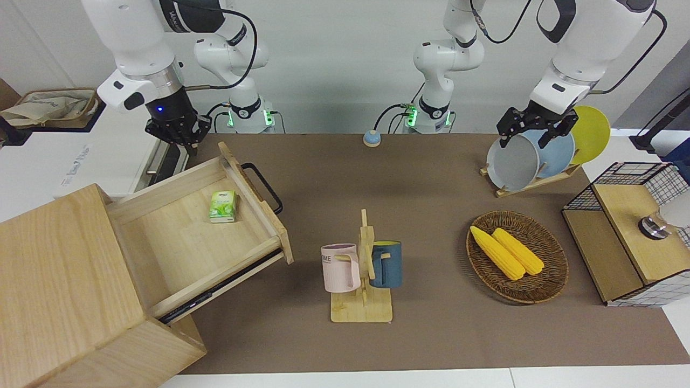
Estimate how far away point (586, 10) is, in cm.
52.2
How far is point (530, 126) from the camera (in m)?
0.700
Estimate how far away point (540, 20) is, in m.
0.611
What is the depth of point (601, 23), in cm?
50.1
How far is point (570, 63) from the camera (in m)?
0.565
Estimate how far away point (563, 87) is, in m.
0.580
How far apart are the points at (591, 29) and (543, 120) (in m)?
0.207
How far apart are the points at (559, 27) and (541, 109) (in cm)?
14.7
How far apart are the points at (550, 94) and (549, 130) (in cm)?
15.6
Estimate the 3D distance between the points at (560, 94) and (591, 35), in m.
0.096
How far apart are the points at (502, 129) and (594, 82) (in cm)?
17.7
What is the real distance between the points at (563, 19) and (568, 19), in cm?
0.9
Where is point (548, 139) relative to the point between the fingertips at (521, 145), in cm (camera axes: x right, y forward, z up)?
4.5, -3.1, 0.9
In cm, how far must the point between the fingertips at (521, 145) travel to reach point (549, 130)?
7.3
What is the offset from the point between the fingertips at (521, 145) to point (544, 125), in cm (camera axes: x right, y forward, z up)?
1.3, -6.9, 3.2
